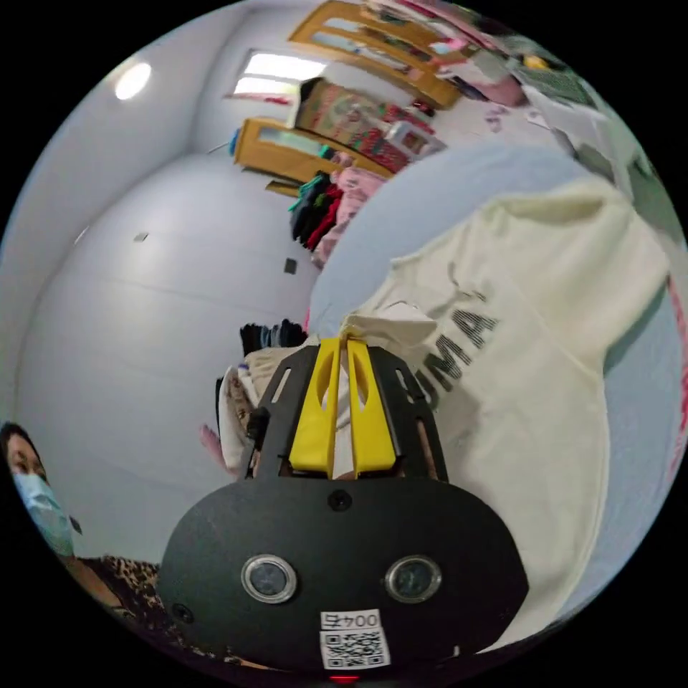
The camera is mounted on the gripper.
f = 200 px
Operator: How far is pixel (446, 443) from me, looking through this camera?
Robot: Roughly 21.5 cm
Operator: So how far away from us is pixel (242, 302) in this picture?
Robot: Roughly 129.0 cm
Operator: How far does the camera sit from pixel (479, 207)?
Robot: Roughly 21.6 cm
